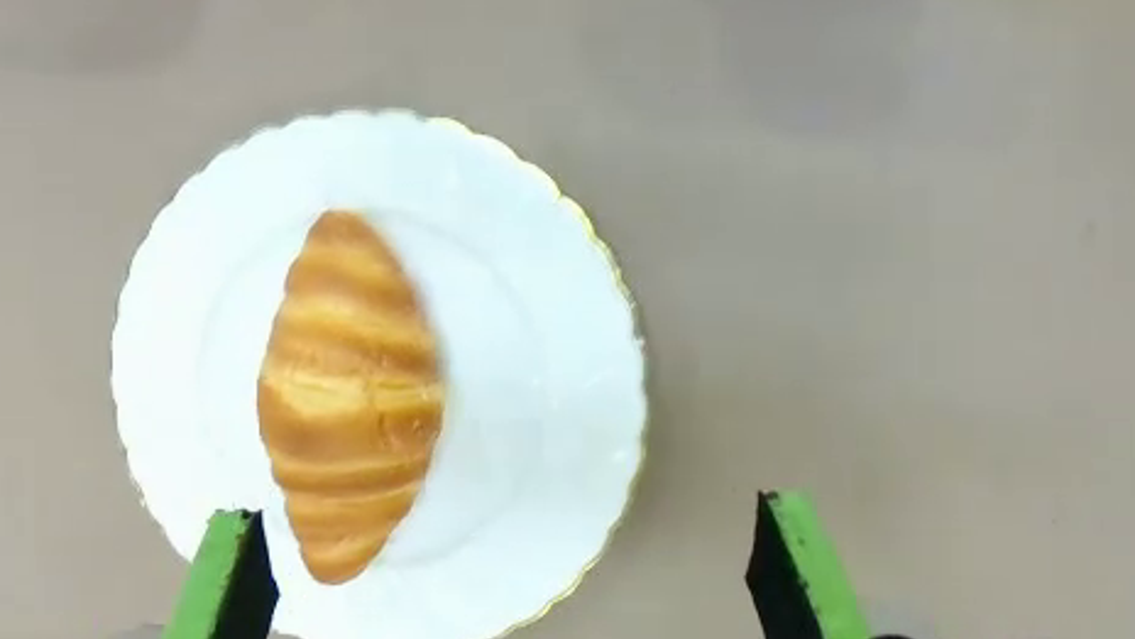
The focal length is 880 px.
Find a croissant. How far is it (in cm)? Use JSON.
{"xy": [346, 395], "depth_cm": 30.9}
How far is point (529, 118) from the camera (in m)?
0.335
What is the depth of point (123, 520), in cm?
38.4
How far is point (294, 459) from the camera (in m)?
0.319
